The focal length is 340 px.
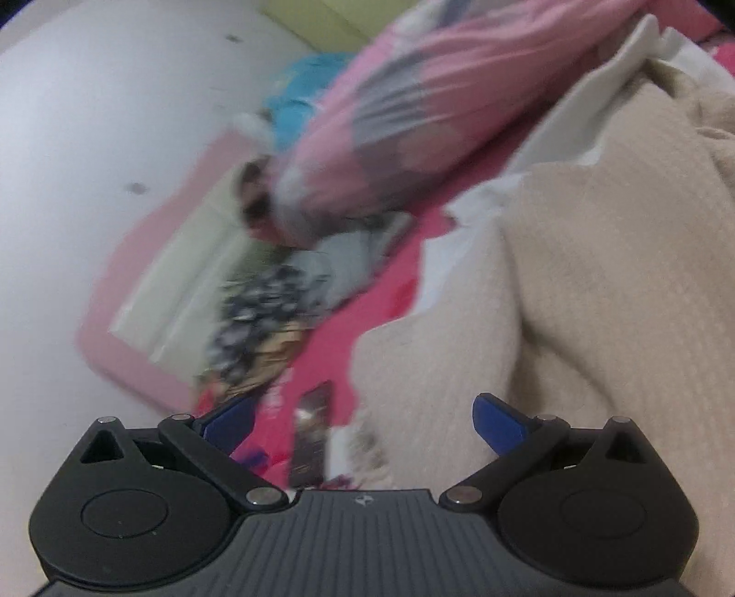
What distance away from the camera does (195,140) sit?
1.10 m

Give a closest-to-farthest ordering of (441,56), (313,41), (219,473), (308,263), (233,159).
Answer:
1. (219,473)
2. (441,56)
3. (308,263)
4. (233,159)
5. (313,41)

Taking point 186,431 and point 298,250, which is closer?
point 186,431

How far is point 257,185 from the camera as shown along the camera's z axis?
72.7cm

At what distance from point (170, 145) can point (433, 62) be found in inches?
45.68

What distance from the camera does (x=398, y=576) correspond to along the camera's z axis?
0.125ft

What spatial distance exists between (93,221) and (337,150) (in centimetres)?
100.9

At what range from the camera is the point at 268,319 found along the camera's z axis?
586mm

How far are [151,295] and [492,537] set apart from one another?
3.775 ft

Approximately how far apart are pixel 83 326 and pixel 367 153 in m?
1.05

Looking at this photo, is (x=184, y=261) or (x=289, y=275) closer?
(x=289, y=275)

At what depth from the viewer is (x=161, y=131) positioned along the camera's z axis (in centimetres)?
102.5

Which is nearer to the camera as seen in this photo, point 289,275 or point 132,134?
point 289,275

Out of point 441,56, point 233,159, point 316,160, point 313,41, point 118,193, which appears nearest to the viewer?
point 441,56

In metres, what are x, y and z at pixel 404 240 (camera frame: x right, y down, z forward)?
(0.066, -0.121, 0.548)

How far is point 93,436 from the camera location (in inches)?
2.43

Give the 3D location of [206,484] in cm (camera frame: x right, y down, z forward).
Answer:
(-3.1, 3.3, 5.5)

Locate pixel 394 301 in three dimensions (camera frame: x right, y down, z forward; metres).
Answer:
(0.041, -0.017, 0.463)

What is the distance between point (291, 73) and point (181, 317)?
0.81 meters

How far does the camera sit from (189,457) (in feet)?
0.21

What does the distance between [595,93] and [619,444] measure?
0.36 metres

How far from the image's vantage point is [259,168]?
2.451 feet

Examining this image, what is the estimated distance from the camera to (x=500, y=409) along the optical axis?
3.96 inches
